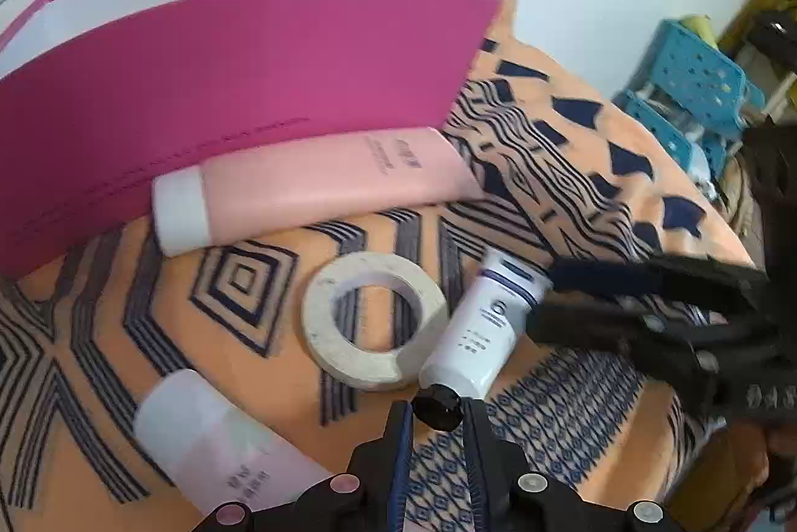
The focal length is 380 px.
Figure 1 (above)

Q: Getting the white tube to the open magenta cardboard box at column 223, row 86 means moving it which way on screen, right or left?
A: Left.
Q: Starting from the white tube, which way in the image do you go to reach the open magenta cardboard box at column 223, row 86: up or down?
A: Up.
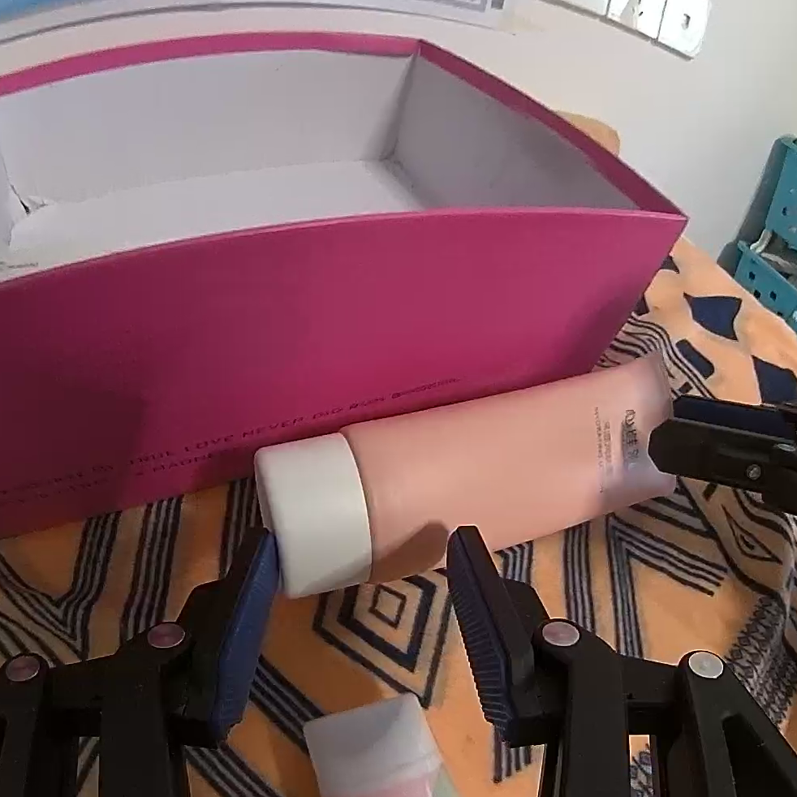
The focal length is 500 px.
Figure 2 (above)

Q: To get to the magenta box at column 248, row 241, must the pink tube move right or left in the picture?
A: Left.
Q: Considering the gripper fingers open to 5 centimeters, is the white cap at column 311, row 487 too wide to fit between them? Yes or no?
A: No.
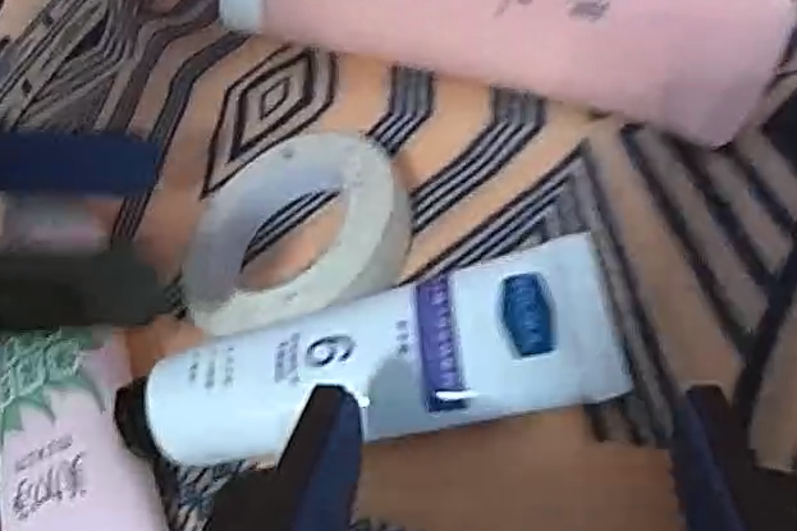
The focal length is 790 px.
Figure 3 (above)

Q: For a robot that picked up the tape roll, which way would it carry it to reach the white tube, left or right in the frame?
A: Right.
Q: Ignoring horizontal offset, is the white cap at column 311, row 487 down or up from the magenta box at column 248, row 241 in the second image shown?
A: Down.
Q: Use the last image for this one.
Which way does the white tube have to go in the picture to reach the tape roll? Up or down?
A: Up.
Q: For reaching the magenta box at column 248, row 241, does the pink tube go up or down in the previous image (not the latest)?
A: Up.
